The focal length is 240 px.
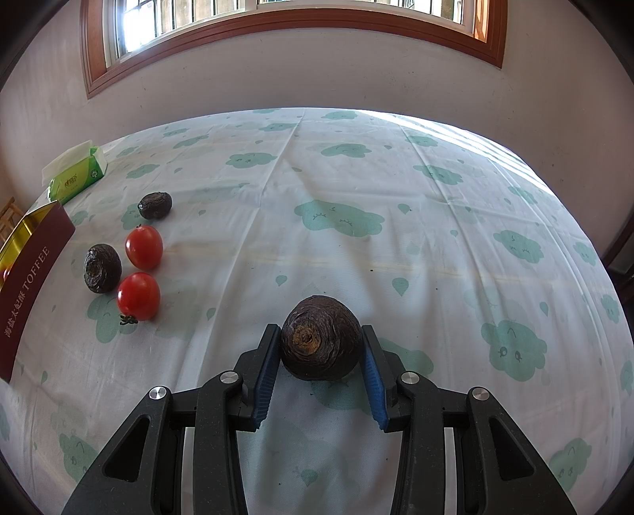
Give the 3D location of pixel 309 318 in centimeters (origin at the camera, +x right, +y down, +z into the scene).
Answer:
(-0.4, 2.2, 10.6)

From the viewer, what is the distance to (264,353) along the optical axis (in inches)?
3.54

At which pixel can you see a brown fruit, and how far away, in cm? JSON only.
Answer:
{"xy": [321, 337], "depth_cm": 10.2}

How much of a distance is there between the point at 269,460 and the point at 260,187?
22.0 cm

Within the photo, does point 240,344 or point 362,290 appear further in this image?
point 362,290

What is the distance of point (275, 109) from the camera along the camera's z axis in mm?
430

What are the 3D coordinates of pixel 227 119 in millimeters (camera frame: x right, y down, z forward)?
(-184, -301, 405)

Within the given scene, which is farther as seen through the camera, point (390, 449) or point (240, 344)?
point (240, 344)

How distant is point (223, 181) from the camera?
23.6 cm

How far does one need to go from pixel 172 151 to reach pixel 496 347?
0.473m

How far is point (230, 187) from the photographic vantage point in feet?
0.748

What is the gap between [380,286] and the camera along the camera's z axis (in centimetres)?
15.1

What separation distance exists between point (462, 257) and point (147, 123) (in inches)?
40.77

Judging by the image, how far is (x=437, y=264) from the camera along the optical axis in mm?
163

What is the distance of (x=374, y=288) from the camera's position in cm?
15.0

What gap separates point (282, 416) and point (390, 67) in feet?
2.558

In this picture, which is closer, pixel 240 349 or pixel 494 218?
pixel 240 349

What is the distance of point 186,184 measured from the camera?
23.7cm
